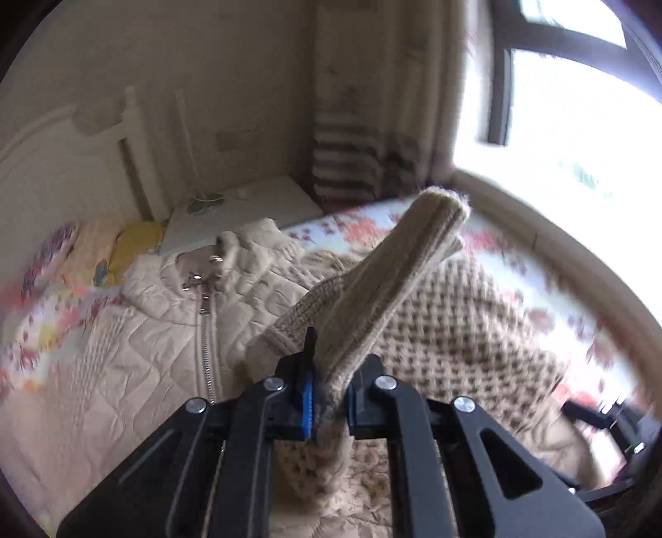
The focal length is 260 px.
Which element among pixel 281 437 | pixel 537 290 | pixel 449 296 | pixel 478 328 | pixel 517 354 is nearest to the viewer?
pixel 281 437

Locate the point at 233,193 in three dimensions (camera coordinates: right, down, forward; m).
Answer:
(-0.391, -0.322, 0.954)

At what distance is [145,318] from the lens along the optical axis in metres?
0.26

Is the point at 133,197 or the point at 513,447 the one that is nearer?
the point at 513,447

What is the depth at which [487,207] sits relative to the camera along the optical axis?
16.95 inches

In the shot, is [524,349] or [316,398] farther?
[524,349]

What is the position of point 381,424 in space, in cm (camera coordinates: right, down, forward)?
(1.5, 4.5, 6.5)

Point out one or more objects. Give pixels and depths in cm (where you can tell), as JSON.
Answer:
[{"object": "beige quilted jacket", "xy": [137, 356], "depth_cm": 22.1}, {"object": "striped curtain", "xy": [356, 162], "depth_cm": 79.0}, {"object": "bunched beige knit sweater", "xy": [459, 348], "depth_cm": 20.5}, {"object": "nightstand", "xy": [244, 211], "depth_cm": 83.5}, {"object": "white headboard", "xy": [62, 166]}]

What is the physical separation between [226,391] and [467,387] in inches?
8.04

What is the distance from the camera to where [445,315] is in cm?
23.2

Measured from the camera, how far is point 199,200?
3.086 feet

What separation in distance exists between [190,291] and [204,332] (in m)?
0.07

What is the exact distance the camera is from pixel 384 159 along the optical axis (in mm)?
662

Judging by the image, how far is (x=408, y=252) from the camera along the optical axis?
0.08 metres

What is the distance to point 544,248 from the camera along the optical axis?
1.106 ft

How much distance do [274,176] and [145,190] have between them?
570 millimetres

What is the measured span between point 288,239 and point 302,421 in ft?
1.03

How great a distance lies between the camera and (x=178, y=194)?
89.8 cm
